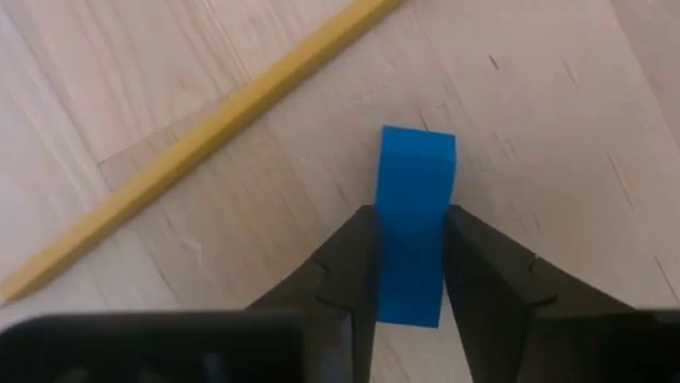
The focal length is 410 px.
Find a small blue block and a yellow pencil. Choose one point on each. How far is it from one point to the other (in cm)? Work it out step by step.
Small blue block: pixel (414, 220), depth ≈ 9.3 cm
Yellow pencil: pixel (242, 113), depth ≈ 8.6 cm
Offset across the image ≈ 4.4 cm
Depth offset = 9.3 - 8.6 = 0.7 cm
Total distance = √(offset across the image² + depth offset²) = √(4.4² + 0.7²) = 4.5 cm
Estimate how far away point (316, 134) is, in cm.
8.6
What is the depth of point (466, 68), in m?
0.085
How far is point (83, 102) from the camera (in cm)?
8.5
